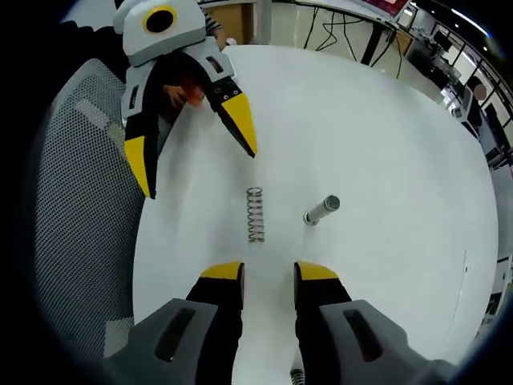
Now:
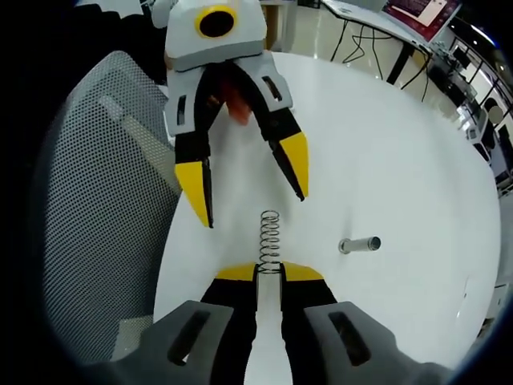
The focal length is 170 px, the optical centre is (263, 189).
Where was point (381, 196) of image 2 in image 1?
[350, 164]
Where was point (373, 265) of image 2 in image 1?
[347, 237]
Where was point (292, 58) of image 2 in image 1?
[258, 47]
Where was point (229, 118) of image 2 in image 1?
[190, 107]
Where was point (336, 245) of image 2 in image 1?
[301, 216]
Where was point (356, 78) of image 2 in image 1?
[321, 58]
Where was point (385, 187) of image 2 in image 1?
[354, 155]
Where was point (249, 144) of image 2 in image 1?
[209, 128]
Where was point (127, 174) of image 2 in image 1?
[103, 169]
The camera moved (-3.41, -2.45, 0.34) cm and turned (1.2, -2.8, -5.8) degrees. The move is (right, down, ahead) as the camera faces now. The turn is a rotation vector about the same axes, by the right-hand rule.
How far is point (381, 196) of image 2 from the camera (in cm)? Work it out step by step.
Match in image 1: (350, 164)
Lens distortion: too large to triangulate
Depth ~ 18.0 cm
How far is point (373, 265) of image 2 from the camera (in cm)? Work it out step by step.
Match in image 1: (347, 237)
Lens distortion: too large to triangulate
Depth ~ 15.1 cm
